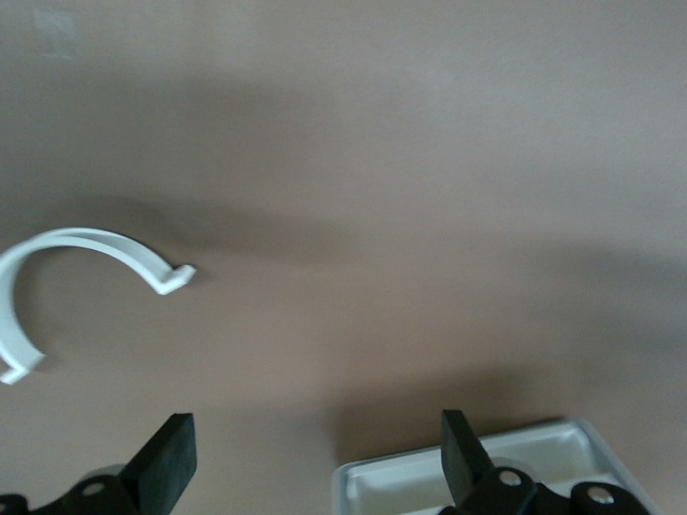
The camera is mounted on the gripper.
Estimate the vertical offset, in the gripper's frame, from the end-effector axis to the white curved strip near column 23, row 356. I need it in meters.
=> Move 0.041 m down.
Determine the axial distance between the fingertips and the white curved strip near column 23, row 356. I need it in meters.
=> It's 0.202 m.
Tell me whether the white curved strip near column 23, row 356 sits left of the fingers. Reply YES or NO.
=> YES.
